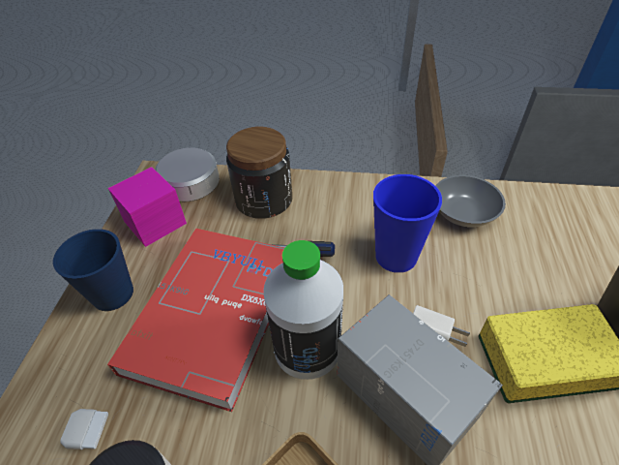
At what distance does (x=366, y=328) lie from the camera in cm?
38.8

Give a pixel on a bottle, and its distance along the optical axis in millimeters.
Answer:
(305, 311), 355 millimeters

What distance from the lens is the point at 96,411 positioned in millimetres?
414

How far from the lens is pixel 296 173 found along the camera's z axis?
64.7 centimetres

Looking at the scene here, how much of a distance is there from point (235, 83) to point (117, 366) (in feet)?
7.989

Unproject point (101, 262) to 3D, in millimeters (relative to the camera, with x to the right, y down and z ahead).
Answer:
(-239, 34, 503)

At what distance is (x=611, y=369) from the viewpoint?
0.393 m

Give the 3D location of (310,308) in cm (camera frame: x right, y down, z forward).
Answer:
(0.1, 6.1, 35.5)

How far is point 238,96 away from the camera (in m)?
2.525

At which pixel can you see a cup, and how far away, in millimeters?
(403, 232), 456 millimeters

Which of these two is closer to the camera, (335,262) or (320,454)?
(320,454)

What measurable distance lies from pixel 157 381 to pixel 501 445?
12.65 inches

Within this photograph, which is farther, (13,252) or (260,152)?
(13,252)

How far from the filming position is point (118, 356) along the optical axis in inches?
16.91

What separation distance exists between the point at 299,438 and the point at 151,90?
2605 millimetres

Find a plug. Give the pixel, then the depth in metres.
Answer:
(83, 429), 0.400 metres

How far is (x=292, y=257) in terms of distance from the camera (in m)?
0.345

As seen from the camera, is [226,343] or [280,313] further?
[226,343]

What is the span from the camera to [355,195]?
2.010ft

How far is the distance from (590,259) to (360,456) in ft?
1.188

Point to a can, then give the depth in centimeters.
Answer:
(190, 172), 60.1 centimeters
